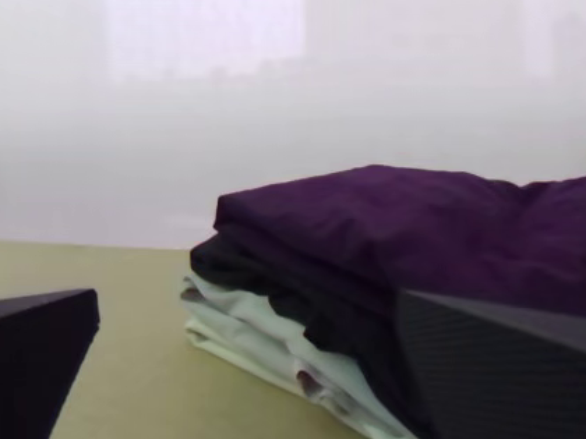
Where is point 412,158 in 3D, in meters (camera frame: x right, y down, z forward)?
(0.167, -0.084, 0.652)

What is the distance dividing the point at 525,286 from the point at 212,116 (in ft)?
1.782

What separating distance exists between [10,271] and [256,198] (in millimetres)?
363

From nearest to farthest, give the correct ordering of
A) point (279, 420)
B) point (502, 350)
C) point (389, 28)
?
point (502, 350), point (279, 420), point (389, 28)

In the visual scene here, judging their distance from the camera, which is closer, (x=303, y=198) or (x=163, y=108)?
(x=303, y=198)

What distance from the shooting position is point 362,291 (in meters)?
0.249

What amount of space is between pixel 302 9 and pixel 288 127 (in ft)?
0.544

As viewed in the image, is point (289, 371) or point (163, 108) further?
point (163, 108)

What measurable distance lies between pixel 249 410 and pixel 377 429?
0.296 ft

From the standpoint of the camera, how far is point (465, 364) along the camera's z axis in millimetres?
80

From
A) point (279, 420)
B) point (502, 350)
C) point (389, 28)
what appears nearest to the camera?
point (502, 350)

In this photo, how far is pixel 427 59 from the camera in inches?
24.05

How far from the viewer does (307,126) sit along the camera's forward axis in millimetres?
652

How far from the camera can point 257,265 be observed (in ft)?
1.066

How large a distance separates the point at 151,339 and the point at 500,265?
28.4cm

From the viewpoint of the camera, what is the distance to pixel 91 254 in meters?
0.563

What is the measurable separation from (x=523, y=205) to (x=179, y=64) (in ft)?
1.718

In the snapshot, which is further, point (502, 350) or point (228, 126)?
point (228, 126)

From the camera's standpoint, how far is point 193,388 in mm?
318

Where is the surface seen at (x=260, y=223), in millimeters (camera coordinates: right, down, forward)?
(-22, 3, 318)

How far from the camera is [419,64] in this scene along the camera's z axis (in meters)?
0.614

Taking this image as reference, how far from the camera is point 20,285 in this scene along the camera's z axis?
0.461 m

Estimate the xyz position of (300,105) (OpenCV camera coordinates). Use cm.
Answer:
(1.2, -15.6, 64.4)
